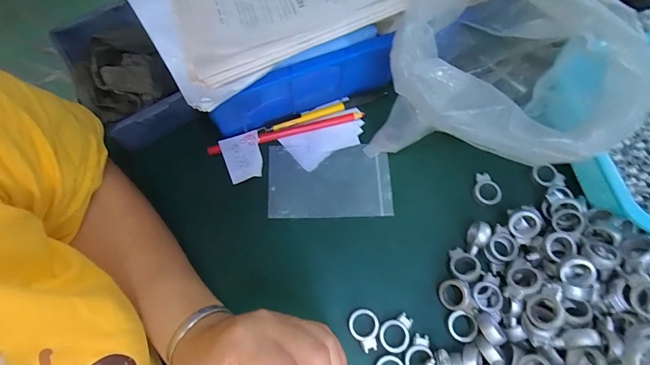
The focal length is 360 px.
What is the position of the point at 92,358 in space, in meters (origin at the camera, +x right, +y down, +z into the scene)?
(-0.130, 0.099, 0.205)

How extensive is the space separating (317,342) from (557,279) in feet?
0.71

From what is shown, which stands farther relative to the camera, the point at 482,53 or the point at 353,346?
the point at 482,53

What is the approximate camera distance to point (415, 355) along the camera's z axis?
1.016ft

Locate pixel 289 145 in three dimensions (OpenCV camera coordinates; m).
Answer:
(-0.038, -0.040, 0.394)

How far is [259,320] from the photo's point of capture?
232mm

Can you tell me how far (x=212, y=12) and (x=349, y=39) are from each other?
131 millimetres

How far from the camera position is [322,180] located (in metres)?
0.38

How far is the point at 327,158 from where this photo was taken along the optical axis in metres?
0.39

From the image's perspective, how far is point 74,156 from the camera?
0.859 ft

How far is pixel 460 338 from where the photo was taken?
0.31m

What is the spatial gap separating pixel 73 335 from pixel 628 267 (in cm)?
38.8

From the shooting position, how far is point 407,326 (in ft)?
1.05

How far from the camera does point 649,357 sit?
24.7 cm

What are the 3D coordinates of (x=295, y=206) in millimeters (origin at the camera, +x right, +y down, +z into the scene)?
(-29, 24, 366)

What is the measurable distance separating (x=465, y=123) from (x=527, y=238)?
15.0 centimetres

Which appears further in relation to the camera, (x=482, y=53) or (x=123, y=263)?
(x=482, y=53)

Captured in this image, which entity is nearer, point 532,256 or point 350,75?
point 532,256

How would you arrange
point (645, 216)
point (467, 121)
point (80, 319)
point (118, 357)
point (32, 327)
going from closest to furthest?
point (32, 327), point (80, 319), point (118, 357), point (467, 121), point (645, 216)

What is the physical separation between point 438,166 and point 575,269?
5.91 inches

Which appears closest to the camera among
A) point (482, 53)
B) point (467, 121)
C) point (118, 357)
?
point (118, 357)

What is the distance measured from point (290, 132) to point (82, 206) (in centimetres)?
20.2

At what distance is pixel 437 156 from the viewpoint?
1.270 ft
